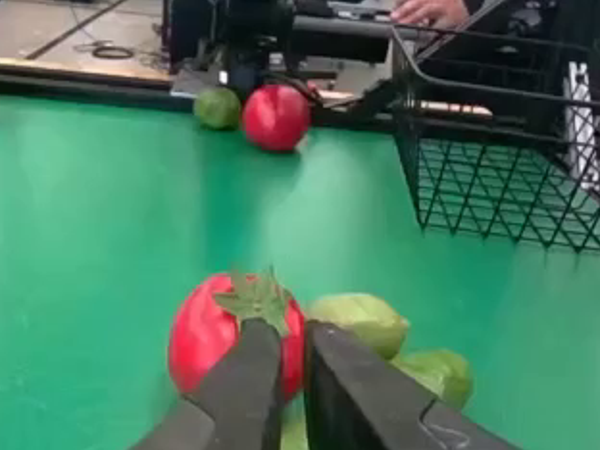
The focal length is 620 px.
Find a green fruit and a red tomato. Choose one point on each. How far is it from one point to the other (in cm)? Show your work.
Green fruit: at (360, 314), depth ≈ 31.9 cm
Red tomato: at (275, 112), depth ≈ 64.2 cm
Gap in the image plane ≈ 16.9 cm
Depth gap = 64.2 − 31.9 = 32.3 cm
Distance = √(gap in the image plane² + depth gap²) = √(16.9² + 32.3²) = 36.5 cm
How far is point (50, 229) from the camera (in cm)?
46.6
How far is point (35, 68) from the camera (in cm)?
81.9
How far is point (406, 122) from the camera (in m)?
0.676
